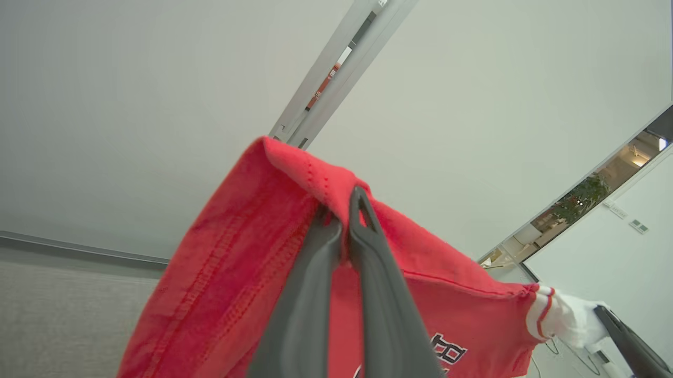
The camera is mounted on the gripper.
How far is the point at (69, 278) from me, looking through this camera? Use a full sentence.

The z-distance from the camera to the point at (69, 278) is 23.4 cm.

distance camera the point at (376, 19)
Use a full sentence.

The distance between the camera and the point at (376, 19) comes out to 41.0 cm.

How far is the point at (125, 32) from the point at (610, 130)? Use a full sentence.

The actual distance between the point at (125, 32) and the point at (610, 130) is close to 125.7 cm.

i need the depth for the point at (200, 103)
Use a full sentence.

The distance from the camera to the point at (200, 103) is 41.0 cm.

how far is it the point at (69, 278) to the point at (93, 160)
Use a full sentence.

The 3D distance between the point at (69, 278) and the point at (93, 160) comes to 26.7 cm.

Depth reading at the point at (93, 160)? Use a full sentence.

The point at (93, 160) appears at a camera distance of 41.4 cm.

